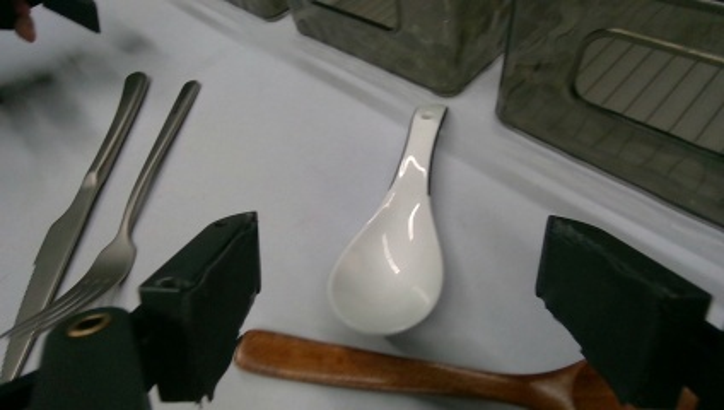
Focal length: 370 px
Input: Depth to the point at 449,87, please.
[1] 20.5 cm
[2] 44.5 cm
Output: [1]
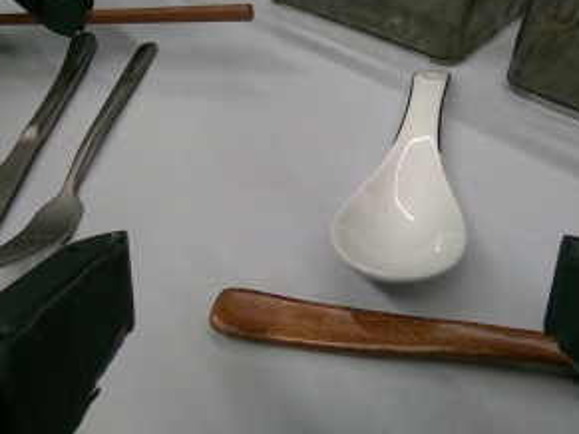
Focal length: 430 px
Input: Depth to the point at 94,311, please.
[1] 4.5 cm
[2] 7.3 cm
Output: [2]
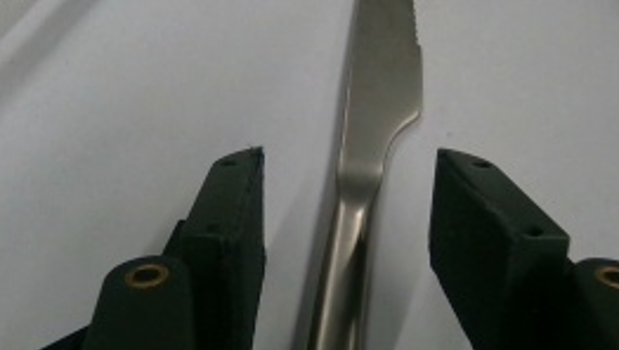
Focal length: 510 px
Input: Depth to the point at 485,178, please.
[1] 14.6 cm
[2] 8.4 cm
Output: [2]
